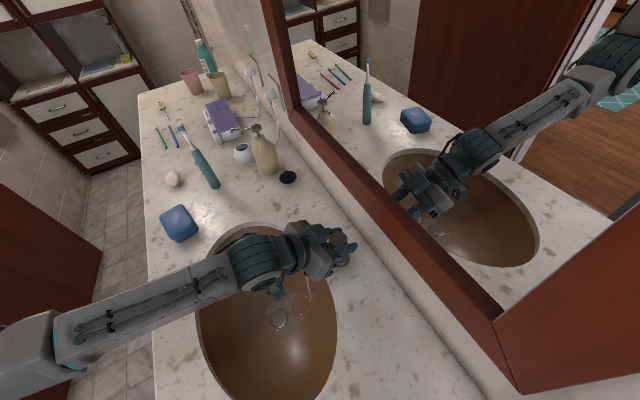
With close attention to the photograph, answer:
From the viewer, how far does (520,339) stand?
25.7cm

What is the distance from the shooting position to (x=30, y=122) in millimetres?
1812

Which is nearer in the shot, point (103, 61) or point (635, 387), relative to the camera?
point (635, 387)

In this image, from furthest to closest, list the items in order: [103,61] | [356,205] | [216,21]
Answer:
[103,61] → [216,21] → [356,205]

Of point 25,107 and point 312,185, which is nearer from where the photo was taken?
point 312,185

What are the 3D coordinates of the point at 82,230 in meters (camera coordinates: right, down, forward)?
(-1.677, 0.215, 1.865)

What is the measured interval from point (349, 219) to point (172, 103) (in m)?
1.04

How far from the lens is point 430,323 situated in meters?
0.49

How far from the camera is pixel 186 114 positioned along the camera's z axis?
111.9 cm

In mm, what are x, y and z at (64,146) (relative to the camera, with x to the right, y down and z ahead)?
(-1925, -403, 1990)

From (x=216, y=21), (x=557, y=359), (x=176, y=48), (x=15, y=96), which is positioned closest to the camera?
(x=557, y=359)

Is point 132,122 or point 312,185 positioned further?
point 132,122

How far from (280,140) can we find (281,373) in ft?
2.23

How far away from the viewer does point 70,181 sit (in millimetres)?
1999

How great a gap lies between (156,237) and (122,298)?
15.93 inches

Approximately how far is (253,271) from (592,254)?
337 mm

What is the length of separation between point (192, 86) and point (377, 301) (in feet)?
3.92

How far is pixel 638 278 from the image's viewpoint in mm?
148

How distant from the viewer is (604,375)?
19.2cm

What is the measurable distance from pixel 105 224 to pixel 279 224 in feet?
6.11

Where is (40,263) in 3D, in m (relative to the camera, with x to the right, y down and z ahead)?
(-1.350, 0.307, 1.275)

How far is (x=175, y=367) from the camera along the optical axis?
491mm

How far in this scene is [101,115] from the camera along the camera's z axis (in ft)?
6.46
